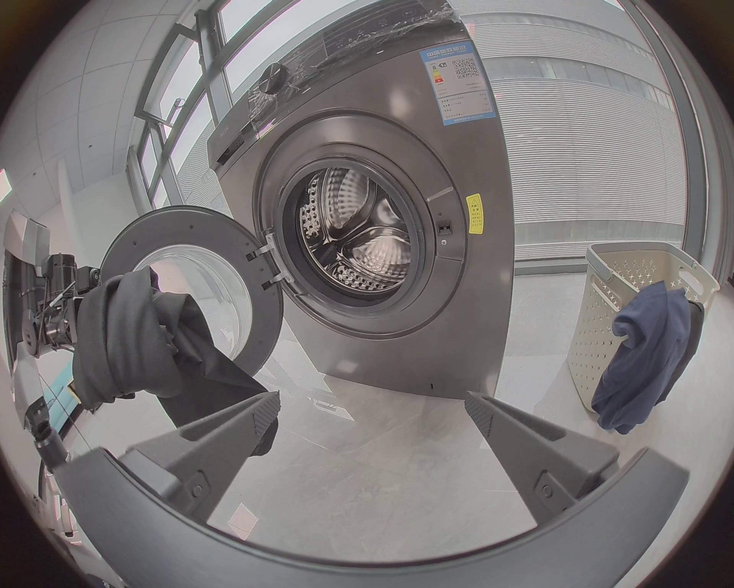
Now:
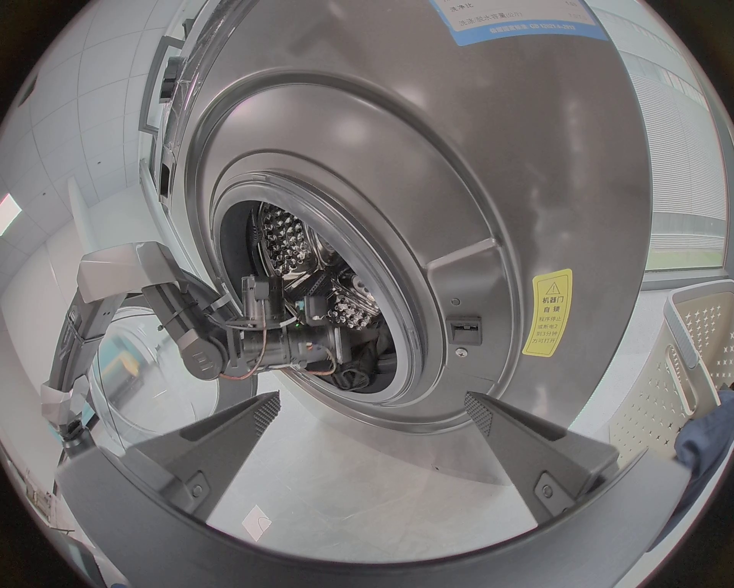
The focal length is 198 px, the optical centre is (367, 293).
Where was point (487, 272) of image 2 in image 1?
[450, 199]
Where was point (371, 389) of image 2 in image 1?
[387, 299]
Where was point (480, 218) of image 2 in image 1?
[446, 179]
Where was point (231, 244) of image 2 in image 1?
[292, 201]
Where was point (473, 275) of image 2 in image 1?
[445, 201]
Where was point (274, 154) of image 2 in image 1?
[360, 148]
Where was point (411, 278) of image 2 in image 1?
[421, 205]
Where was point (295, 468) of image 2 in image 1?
[304, 417]
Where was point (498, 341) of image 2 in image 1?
[458, 231]
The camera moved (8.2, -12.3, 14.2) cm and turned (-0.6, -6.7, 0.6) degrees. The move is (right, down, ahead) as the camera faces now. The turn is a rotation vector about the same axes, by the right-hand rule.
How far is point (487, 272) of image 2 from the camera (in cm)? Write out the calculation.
In image 1: (450, 199)
Lens distortion: too large to triangulate
Depth by eye ~ 8.8 cm
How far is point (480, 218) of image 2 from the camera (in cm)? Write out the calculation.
In image 1: (446, 179)
Lens distortion: too large to triangulate
Depth by eye ~ 7.6 cm
